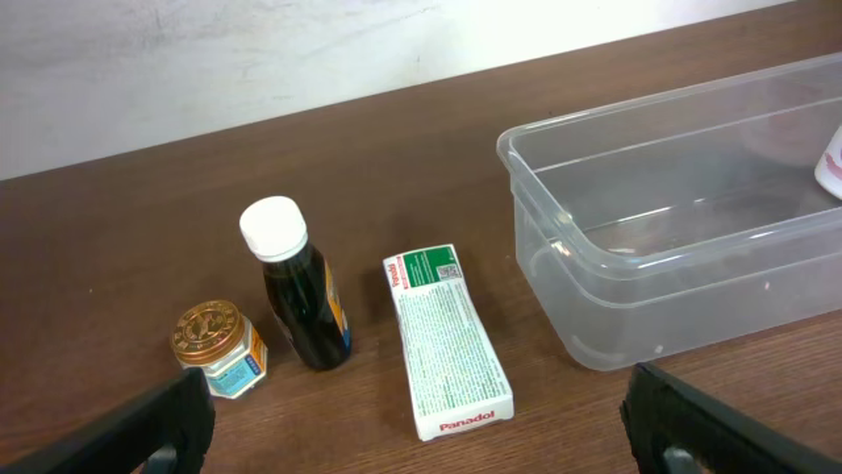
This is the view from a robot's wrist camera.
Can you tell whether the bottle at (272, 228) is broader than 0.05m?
No.
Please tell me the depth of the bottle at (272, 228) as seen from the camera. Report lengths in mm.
211mm.
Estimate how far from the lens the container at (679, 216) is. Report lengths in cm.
33cm.
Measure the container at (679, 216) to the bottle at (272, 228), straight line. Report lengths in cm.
30cm.
